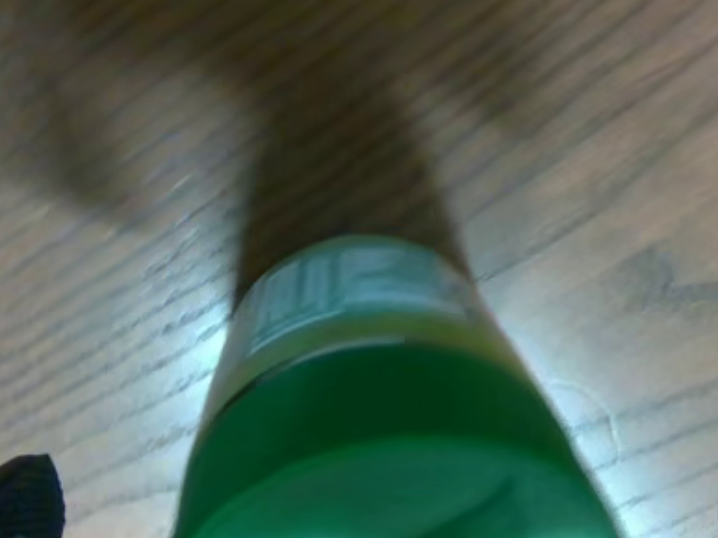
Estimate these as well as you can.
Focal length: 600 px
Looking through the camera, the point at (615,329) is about 0.161 m away.
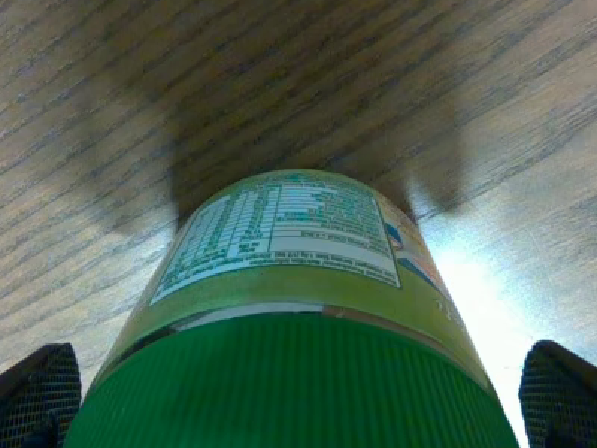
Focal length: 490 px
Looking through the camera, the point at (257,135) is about 0.114 m away.
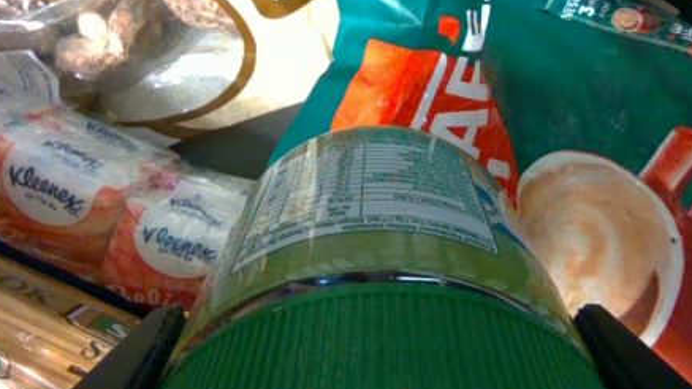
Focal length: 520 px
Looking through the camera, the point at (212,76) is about 0.248 m away.
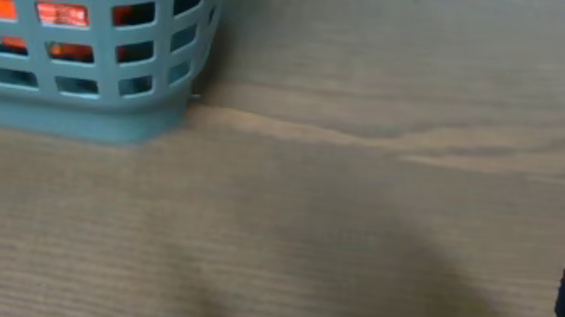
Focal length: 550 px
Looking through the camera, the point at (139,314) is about 0.249 m away.
